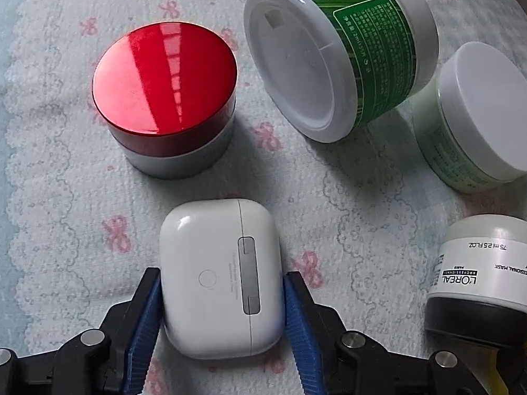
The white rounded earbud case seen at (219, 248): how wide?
Somewhere near 4.0 cm.
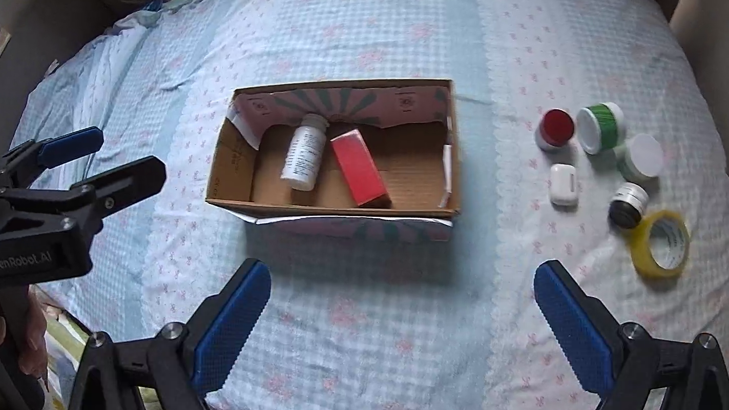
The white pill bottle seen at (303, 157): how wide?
Somewhere near 4.7 cm.
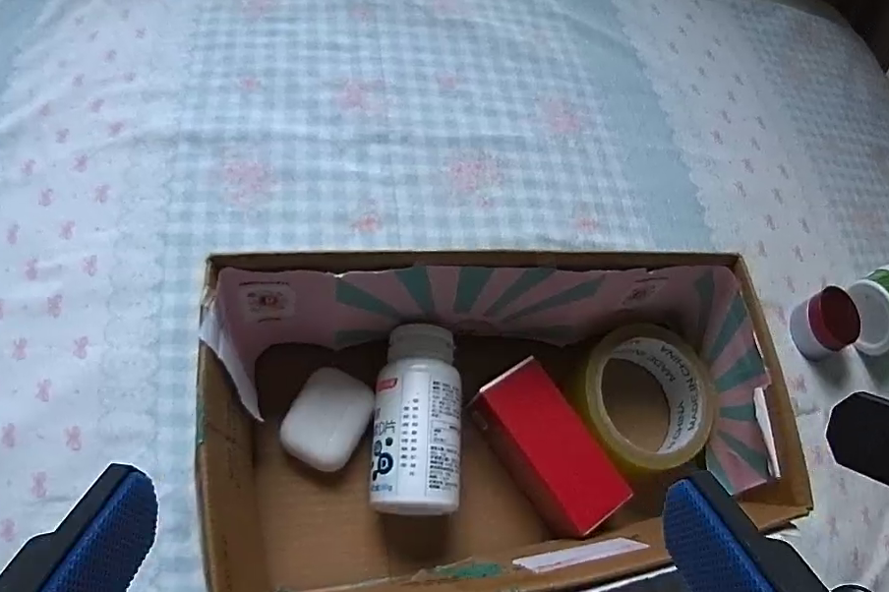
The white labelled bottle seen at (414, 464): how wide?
Somewhere near 4.6 cm.
